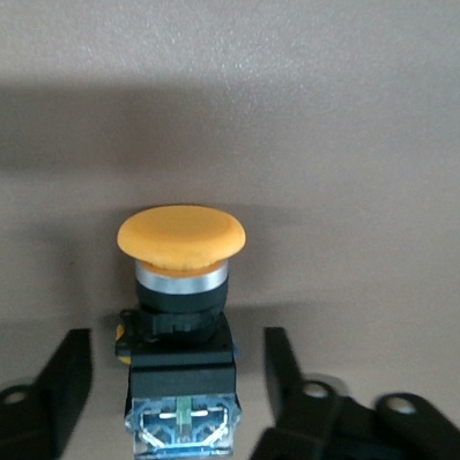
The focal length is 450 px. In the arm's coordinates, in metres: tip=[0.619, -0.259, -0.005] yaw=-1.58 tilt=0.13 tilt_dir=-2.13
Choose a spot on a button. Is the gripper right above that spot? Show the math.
Button: pixel (182, 299)
Going straight down, the gripper lands at: (176, 347)
Gap right in the image ≈ 0.001 m
Gap up in the image ≈ 0.033 m
Image right, in the arm's axes = (cos(yaw), sin(yaw)) = (cos(-1.58), sin(-1.58)) = (-0.009, -1.000)
Image up, in the arm's axes = (-sin(yaw), cos(yaw)) = (1.000, -0.009)
Move = gap right · image right + gap up · image up = 0.001 · (-0.009, -1.000) + 0.033 · (1.000, -0.009) = (0.033, -0.001) m
Target = tip + move = (0.619, -0.259) + (0.033, -0.001) = (0.652, -0.260) m
Length of the move = √(0.033² + (-0.001)²) = 0.033 m
Lined up (within 0.02 m)? 0.033 ≥ 0.02, so no
